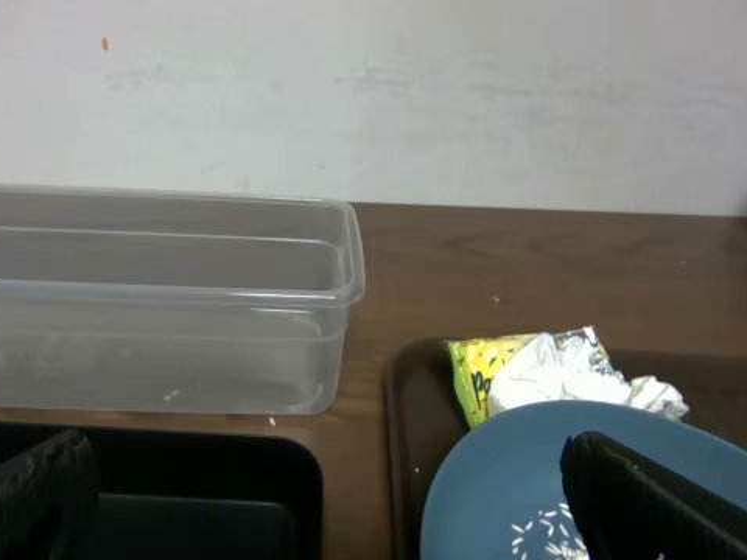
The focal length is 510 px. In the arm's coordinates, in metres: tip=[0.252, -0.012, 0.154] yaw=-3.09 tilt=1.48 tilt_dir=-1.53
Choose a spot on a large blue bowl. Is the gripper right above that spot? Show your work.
Large blue bowl: at (497, 492)
Going straight down, the gripper lands: below the image
Gap right in the image ≈ 0.097 m
Gap up in the image ≈ 0.100 m
Image right, in the arm's axes = (cos(yaw), sin(yaw)) = (cos(-3.09), sin(-3.09)) = (-0.999, -0.052)
Image up, in the arm's axes = (-sin(yaw), cos(yaw)) = (0.052, -0.999)
Move = gap right × image right + gap up × image up = 0.097 × (-0.999, -0.052) + 0.100 × (0.052, -0.999) = (-0.092, -0.105) m
New position = tip + move = (0.252, -0.012) + (-0.092, -0.105) = (0.160, -0.117) m
Length of the move = √((-0.092)² + (-0.105)²) = 0.140 m
Lined up (within 0.02 m)? 0.140 ≥ 0.02, so no
